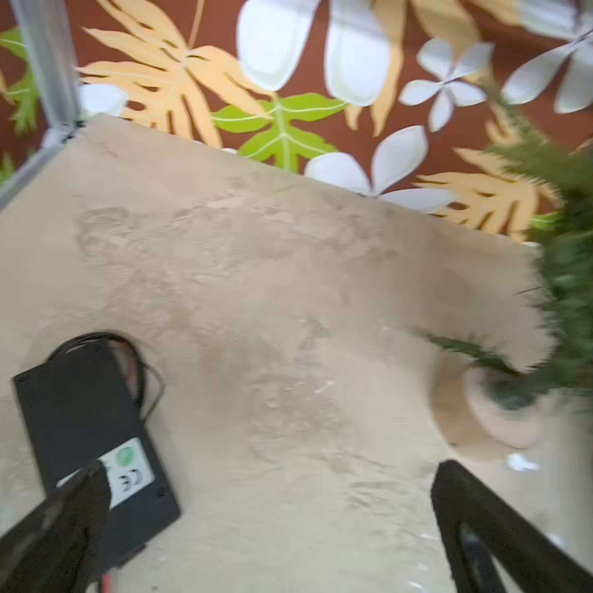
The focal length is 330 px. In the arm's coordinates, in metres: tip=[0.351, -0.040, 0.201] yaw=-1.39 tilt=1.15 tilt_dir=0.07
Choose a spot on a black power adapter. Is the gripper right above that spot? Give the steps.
Black power adapter: pixel (92, 421)
Where the gripper would land: (212, 536)
Error right in the picture ~ -0.094 m
Error up in the picture ~ 0.062 m
Picture right, in the arm's axes = (cos(yaw), sin(yaw)) = (cos(-1.39), sin(-1.39)) = (0.180, -0.984)
Picture up, in the arm's axes = (-sin(yaw), cos(yaw)) = (0.984, 0.180)
Move = error right * picture right + error up * picture up = -0.094 * (0.180, -0.984) + 0.062 * (0.984, 0.180) = (0.044, 0.104) m
Target = tip + move = (0.351, -0.040) + (0.044, 0.104) = (0.395, 0.064) m
Length of the move = sqrt(0.044**2 + 0.104**2) = 0.113 m
Lined up (within 0.02 m)? 0.113 >= 0.02, so no
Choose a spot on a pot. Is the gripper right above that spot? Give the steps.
Pot: pixel (488, 405)
Where the gripper would land: (212, 536)
Error right in the picture ~ 0.219 m
Error up in the picture ~ 0.084 m
Picture right, in the arm's axes = (cos(yaw), sin(yaw)) = (cos(-1.39), sin(-1.39)) = (0.180, -0.984)
Picture up, in the arm's axes = (-sin(yaw), cos(yaw)) = (0.984, 0.180)
Move = error right * picture right + error up * picture up = 0.219 * (0.180, -0.984) + 0.084 * (0.984, 0.180) = (0.122, -0.200) m
Target = tip + move = (0.351, -0.040) + (0.122, -0.200) = (0.473, -0.240) m
Length of the move = sqrt(0.122**2 + (-0.200)**2) = 0.234 m
Lined up (within 0.02 m)? 0.234 >= 0.02, so no
